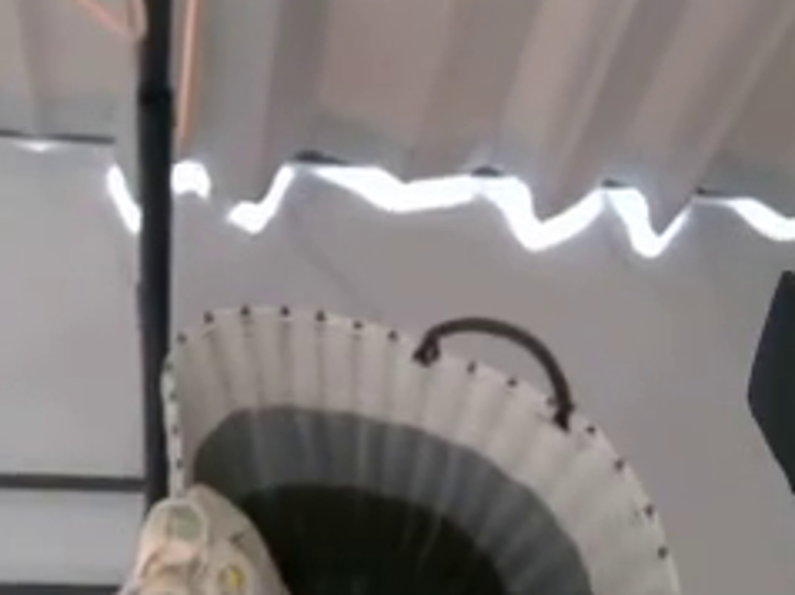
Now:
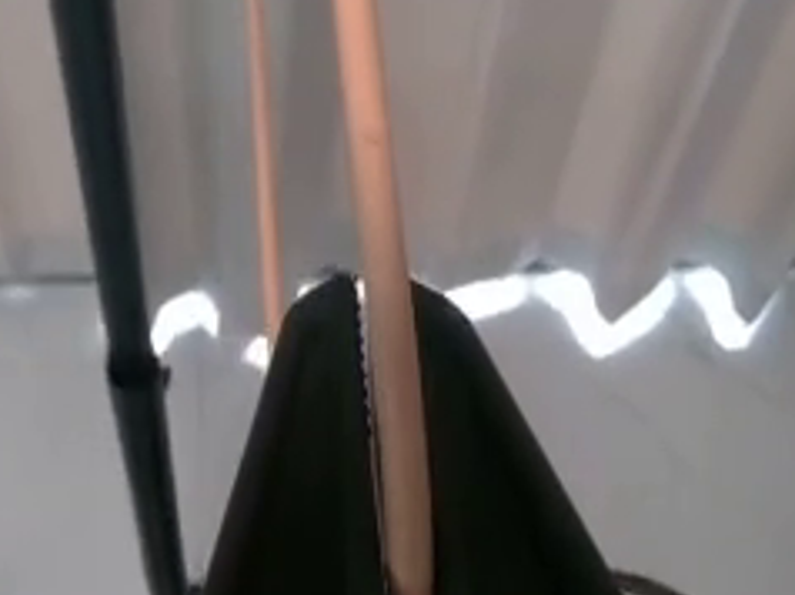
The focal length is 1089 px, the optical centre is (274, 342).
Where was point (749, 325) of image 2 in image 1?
[660, 238]
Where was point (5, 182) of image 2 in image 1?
[40, 41]
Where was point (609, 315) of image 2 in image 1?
[542, 216]
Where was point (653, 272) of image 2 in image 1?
[582, 184]
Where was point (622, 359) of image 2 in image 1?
[552, 254]
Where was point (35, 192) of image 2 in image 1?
[65, 54]
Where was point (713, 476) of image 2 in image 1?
[612, 354]
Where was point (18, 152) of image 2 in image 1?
[55, 15]
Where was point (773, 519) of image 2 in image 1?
[657, 393]
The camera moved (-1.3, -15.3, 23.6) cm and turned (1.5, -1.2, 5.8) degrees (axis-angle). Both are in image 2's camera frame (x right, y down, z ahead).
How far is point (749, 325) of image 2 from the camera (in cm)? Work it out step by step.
In image 1: (660, 238)
Lens distortion: small
Without the rotation = (660, 238) rotated by (-1.5, 1.2, -5.8) degrees = (674, 226)
Shift in y = 226 - 325 = -99 px
Pixels from centre = 226 - 342 = -116 px
Depth = (focal length * move down - pixels from centre * move ahead) / shift = (1089 * (-15.3) - (-116) * 23.6) / (-99) = (-16661.7 - (-2737.6)) / (-99) = -13924.1 / (-99) = 140.6 cm
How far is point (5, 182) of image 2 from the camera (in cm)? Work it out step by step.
In image 1: (40, 41)
Lens distortion: small
Without the rotation = (40, 41) rotated by (-1.5, 1.2, -5.8) degrees = (38, 96)
Shift in y = 96 - 182 = -86 px
Pixels from centre = 96 - 342 = -246 px
Depth = (focal length * move down - pixels from centre * move ahead) / shift = (1089 * (-15.3) - (-246) * 23.6) / (-86) = (-16661.7 - (-5805.6)) / (-86) = -10856.1 / (-86) = 126.2 cm
